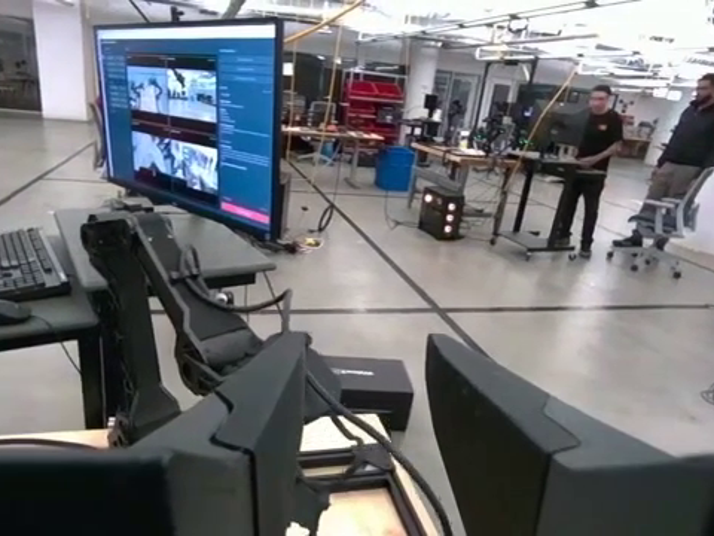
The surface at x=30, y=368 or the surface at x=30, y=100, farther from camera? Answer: The surface at x=30, y=100 is the farther one.
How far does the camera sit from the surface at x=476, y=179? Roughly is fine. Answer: Close to 629 centimeters.
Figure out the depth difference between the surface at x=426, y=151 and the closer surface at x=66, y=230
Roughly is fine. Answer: I'd say 462 centimeters.
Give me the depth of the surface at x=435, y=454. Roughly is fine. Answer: 213 centimeters, roughly.
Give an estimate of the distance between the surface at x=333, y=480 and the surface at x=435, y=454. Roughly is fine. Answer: My estimate is 152 centimeters.
